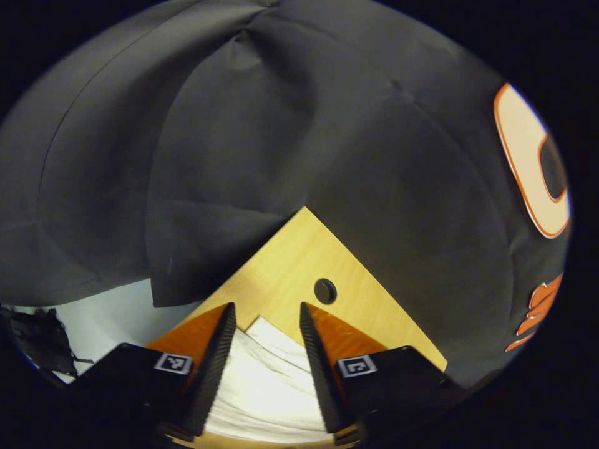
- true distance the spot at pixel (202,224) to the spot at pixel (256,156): 210 mm
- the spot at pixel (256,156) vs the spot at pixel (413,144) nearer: the spot at pixel (413,144)
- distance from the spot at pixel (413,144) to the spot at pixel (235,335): 424 mm
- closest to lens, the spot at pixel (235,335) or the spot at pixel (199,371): the spot at pixel (199,371)
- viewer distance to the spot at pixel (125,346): 49 mm
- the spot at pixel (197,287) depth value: 603 mm
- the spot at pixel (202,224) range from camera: 405 mm
